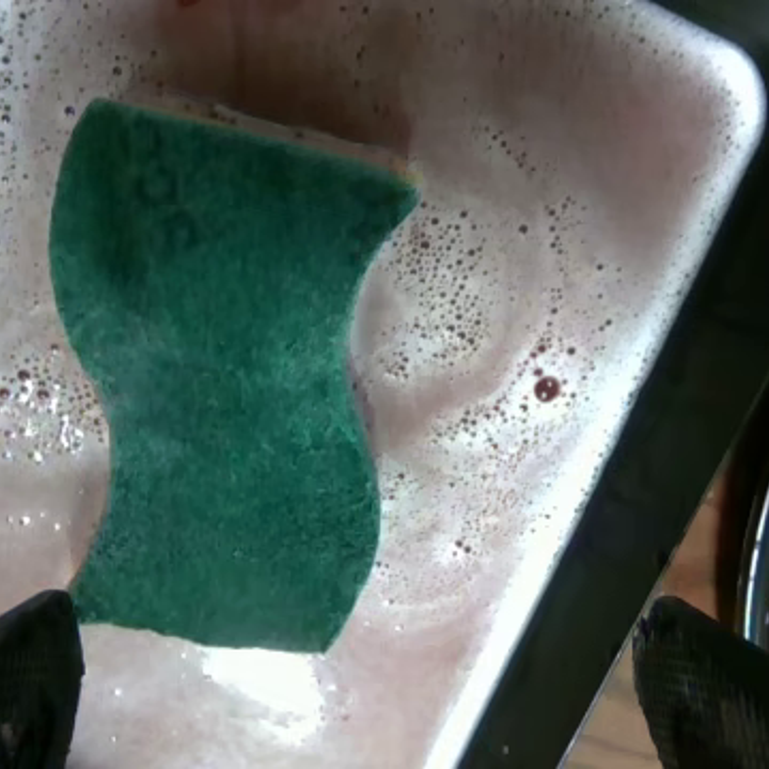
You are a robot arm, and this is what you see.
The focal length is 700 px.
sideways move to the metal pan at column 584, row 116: 5.6 centimeters right
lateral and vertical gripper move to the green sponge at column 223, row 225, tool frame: 2.6 centimeters left; 4.1 centimeters up
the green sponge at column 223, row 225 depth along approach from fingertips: 6.5 centimeters
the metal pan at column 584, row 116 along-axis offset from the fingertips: 11.0 centimeters
